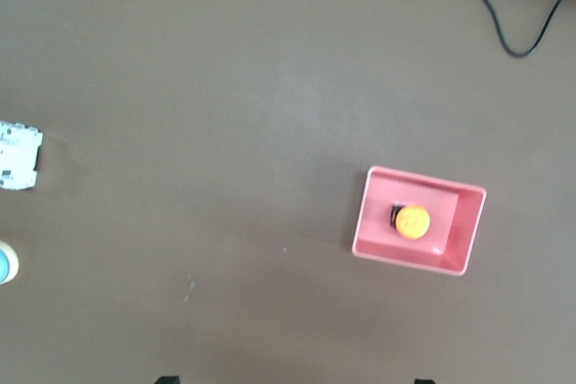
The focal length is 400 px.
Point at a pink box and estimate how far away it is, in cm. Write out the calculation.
Location: (452, 203)
Endpoints: (360, 209), (475, 233)
Size in pixels = sqrt((475 - 360)^2 + (233 - 209)^2) = 117 px
Real size: about 15.1 cm
Depth = focal length * real size / size in pixels = 400 * 15.1 / 117 = 51.6 cm
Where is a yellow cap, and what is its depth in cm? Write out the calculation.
Location: (411, 218)
Endpoints: (394, 222), (429, 222)
Size in pixels = 429 - 394 = 35 px
Real size: about 4.0 cm
Depth = focal length * real size / size in pixels = 400 * 4.0 / 35 = 45.7 cm
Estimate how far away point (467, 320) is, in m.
0.58
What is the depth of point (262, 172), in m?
0.53
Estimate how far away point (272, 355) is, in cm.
58.8
